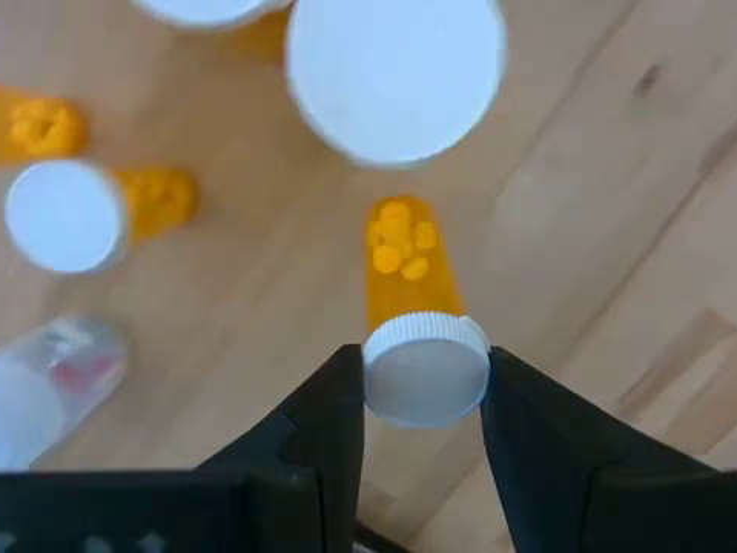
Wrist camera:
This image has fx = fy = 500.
* **point (539,28) range from camera:** 29 cm
* **point (679,269) range from camera:** 33 cm
* **point (283,88) range from camera:** 17 cm
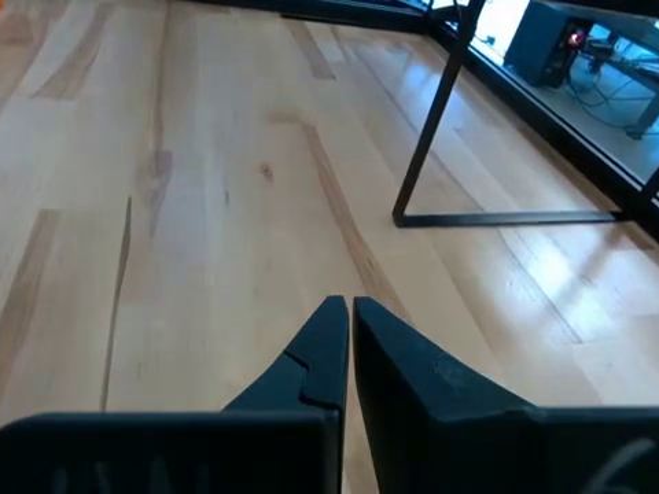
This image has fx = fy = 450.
* **point (481,124) range from camera:** 43 cm
* **point (641,324) range from camera:** 26 cm
* **point (7,146) range from camera:** 27 cm
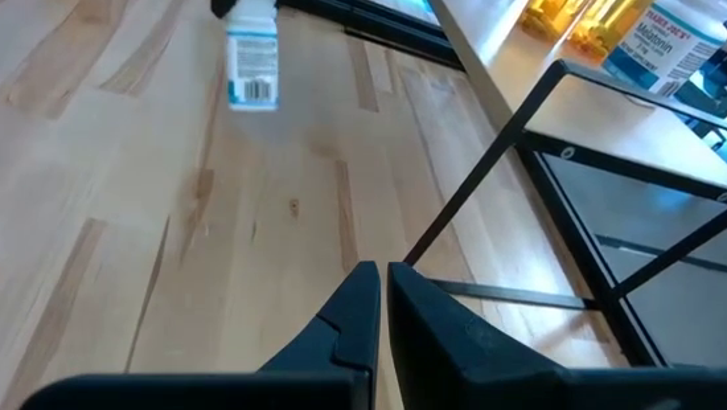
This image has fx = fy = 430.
* **point (140,209) range from camera:** 27 cm
* **point (666,300) range from camera:** 45 cm
* **point (439,171) range from camera:** 43 cm
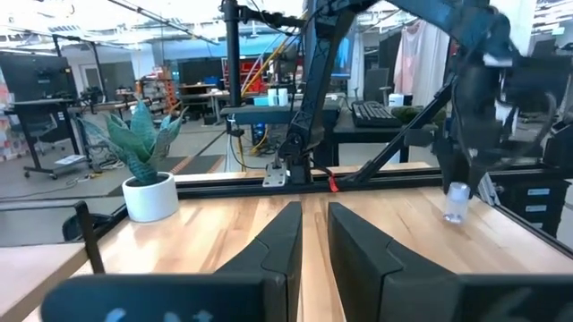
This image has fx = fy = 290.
* **point (452,100) range from camera:** 46 cm
* **point (134,39) range from camera:** 477 cm
* **point (337,128) range from camera:** 107 cm
